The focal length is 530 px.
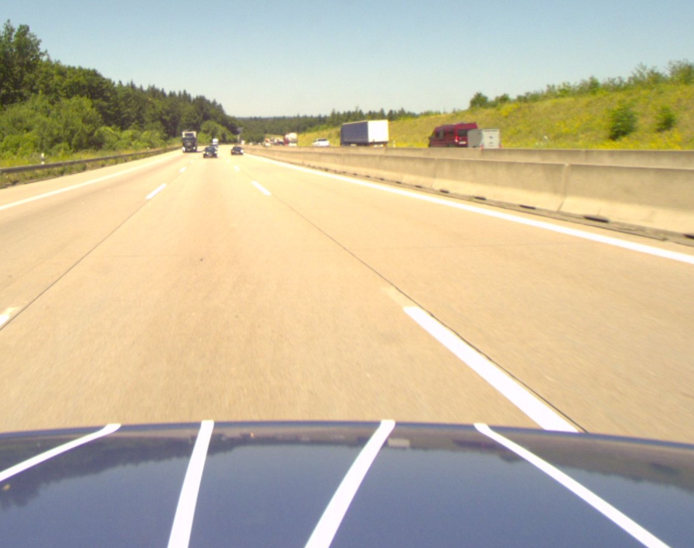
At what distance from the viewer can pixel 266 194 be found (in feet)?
57.8

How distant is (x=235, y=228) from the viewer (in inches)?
409

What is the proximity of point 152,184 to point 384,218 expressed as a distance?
45.9 feet

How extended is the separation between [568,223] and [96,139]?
5758 centimetres

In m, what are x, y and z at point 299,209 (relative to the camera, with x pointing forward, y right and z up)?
(13.33, -1.25, 1.55)

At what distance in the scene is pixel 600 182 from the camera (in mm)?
10820

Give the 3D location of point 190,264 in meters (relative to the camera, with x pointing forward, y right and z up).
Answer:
(7.35, -2.22, 0.08)

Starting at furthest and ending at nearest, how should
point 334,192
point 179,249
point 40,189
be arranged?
point 40,189 → point 334,192 → point 179,249

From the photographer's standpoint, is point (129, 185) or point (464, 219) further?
point (129, 185)

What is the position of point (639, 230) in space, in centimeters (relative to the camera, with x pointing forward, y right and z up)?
(999, 441, 83)

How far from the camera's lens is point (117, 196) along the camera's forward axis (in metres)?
16.8

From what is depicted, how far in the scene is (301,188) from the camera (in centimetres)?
1933

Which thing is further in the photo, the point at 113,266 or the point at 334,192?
the point at 334,192

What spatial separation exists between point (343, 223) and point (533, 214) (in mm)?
4091

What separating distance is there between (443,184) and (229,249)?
9591 millimetres

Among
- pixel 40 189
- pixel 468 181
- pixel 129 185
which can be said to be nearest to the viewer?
pixel 468 181

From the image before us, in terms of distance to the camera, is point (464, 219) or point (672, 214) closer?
point (672, 214)

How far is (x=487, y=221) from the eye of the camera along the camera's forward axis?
38.1 ft

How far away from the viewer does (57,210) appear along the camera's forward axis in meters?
13.0

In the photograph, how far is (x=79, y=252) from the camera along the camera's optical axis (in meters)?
8.06

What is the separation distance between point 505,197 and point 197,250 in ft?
26.5

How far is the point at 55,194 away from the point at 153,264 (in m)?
13.5

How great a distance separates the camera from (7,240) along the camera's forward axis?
8757mm
